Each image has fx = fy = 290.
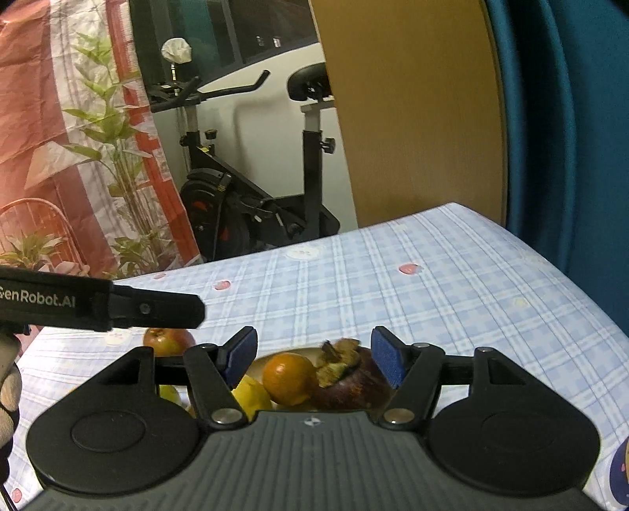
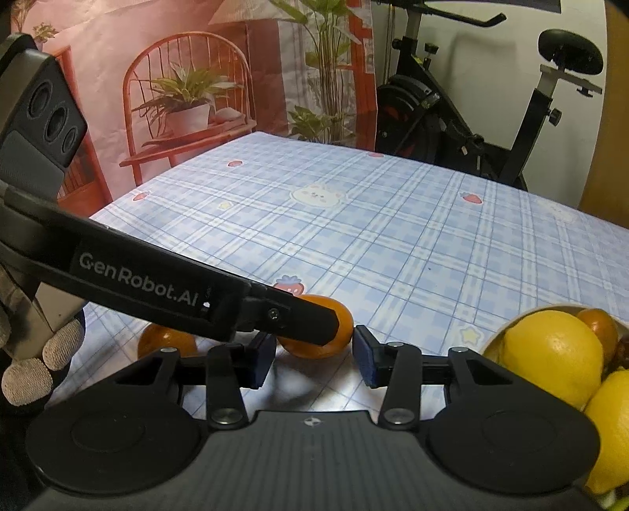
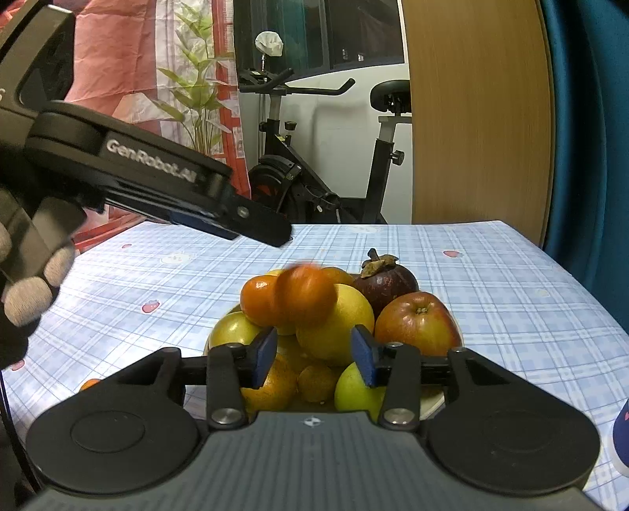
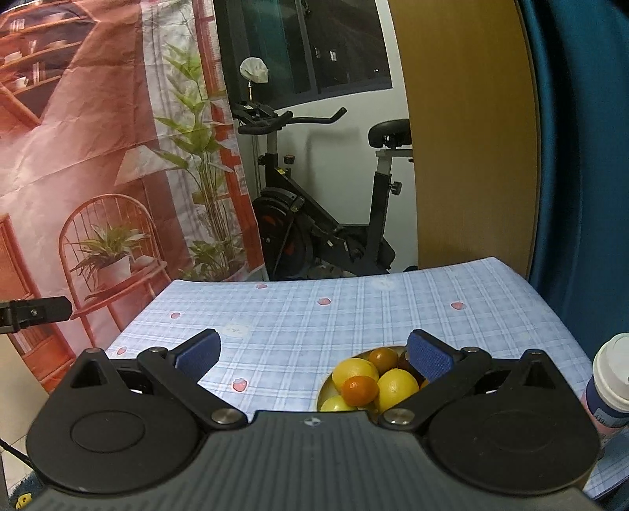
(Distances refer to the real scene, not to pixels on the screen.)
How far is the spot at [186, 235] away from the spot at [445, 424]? 48.6 inches
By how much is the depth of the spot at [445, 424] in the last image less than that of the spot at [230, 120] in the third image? 43.6 inches
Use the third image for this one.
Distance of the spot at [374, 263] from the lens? 9.3 inches
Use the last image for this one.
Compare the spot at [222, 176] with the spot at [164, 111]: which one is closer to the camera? the spot at [164, 111]
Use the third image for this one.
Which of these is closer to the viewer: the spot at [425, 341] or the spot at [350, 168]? the spot at [425, 341]
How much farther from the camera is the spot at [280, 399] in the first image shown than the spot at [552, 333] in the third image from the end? 3.9 inches
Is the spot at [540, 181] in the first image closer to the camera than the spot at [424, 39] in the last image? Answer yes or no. yes
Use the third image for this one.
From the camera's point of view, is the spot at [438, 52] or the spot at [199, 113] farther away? the spot at [199, 113]
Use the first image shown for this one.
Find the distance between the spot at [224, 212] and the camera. 48.0 inches
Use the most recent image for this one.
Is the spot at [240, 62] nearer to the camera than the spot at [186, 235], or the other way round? the spot at [186, 235]
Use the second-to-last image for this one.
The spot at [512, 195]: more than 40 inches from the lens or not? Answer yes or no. no
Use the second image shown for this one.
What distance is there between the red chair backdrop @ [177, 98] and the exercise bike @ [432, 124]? 35.3 inches
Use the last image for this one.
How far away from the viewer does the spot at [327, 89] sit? 55.1 inches
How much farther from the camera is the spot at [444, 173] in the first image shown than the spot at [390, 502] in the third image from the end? 17.6 inches
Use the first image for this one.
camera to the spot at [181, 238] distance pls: 47.0 inches
